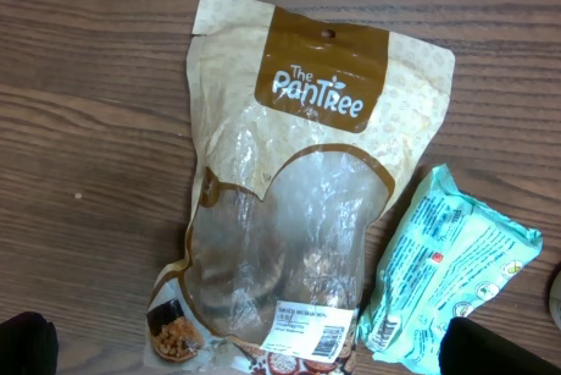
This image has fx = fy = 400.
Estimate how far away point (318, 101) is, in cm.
21.6
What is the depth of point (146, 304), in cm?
26.5
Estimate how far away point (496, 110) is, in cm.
24.5
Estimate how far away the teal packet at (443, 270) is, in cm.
24.3
